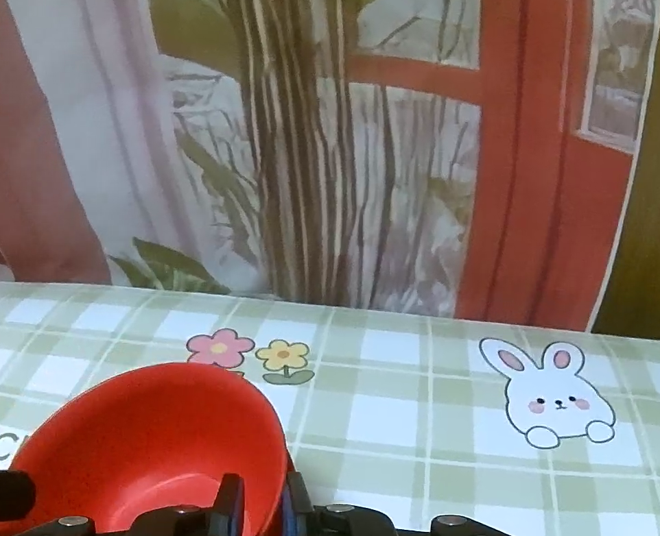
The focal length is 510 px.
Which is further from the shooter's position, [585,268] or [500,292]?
[500,292]

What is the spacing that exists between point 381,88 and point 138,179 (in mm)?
185

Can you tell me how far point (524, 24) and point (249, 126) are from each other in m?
0.18

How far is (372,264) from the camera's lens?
14.96 inches

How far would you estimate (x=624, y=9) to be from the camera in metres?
0.24

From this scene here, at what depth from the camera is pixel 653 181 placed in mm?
296

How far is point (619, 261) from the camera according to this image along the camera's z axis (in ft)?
1.08

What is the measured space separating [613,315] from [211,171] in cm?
31.5

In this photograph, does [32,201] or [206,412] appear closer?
[206,412]

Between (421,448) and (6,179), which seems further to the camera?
(6,179)

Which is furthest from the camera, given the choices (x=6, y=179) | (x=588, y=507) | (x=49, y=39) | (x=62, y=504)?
(x=6, y=179)

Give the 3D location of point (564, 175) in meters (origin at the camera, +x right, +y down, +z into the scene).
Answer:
(0.151, -0.065, 0.304)

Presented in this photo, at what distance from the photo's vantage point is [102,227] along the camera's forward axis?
39.0 cm

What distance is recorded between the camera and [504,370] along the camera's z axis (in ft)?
0.98

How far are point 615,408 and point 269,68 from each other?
290 mm

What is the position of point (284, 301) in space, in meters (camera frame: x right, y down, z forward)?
(-0.037, 0.027, 0.412)

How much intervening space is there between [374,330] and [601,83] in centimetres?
22.0

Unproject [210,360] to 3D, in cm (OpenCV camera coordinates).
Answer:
(-7.2, 5.6, 30.4)

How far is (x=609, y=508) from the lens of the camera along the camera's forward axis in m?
0.21

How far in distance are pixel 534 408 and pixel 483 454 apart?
0.05m

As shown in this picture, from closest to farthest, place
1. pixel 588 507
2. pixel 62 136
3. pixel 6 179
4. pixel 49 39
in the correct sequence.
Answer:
pixel 588 507, pixel 49 39, pixel 62 136, pixel 6 179

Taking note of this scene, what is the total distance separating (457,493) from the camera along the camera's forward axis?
0.23 meters

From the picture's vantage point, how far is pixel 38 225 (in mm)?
391
